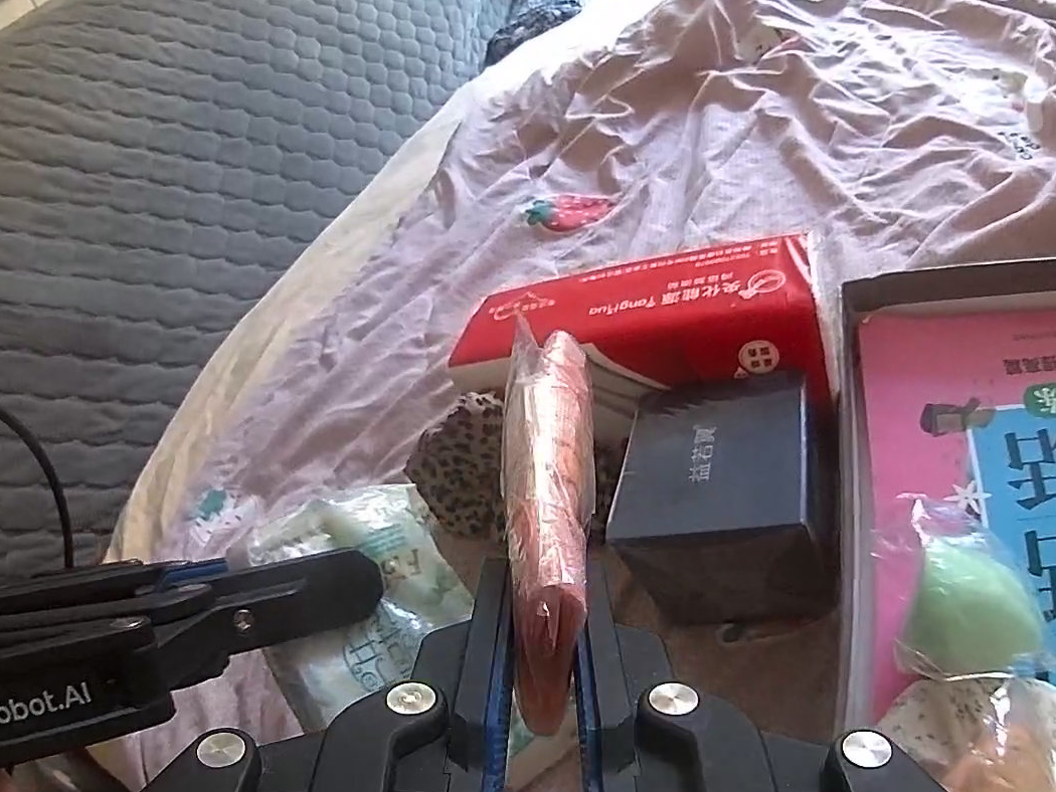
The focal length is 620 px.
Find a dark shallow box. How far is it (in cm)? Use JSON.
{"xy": [719, 511], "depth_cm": 20.5}
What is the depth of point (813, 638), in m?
0.218
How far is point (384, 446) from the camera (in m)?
0.413
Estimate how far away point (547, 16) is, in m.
1.156
